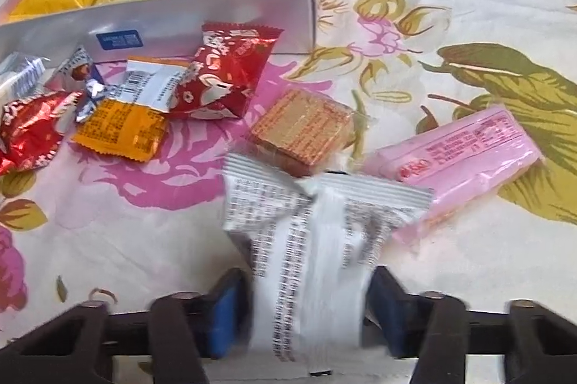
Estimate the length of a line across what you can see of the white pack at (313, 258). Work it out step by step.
Actual span ≈ 5.9 cm
Edge pixels: (296, 362), (328, 173)
Apparent span = sqrt((328 - 296)^2 + (362 - 173)^2) = 192 px
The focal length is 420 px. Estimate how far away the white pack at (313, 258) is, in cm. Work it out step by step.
Distance = focal length * actual span / apparent span = 420 * 5.9 / 192 = 12.9 cm
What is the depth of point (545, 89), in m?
0.233
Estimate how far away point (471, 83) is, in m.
0.234
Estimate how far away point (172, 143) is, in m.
0.212
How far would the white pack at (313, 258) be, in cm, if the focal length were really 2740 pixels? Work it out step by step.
Distance = focal length * actual span / apparent span = 2740 * 5.9 / 192 = 84.2 cm
